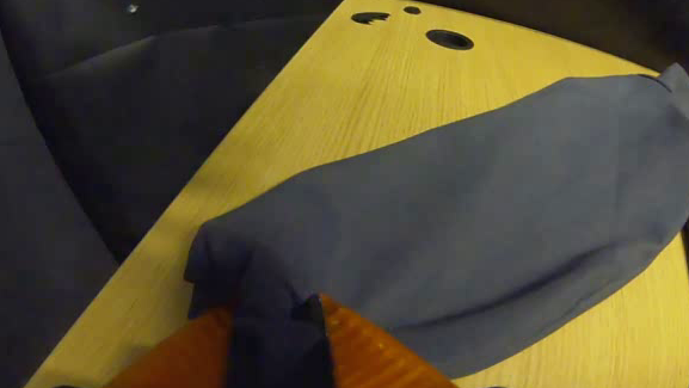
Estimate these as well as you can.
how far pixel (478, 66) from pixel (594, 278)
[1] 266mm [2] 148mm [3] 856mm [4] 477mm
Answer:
[1]
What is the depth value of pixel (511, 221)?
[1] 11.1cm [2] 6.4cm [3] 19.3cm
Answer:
[3]
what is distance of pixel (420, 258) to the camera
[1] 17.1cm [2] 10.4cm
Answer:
[1]
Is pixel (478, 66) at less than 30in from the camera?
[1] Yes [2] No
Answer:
[1]
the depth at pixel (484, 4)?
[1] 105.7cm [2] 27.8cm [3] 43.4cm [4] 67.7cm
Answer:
[3]
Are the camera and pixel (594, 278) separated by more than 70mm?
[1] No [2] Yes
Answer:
[2]
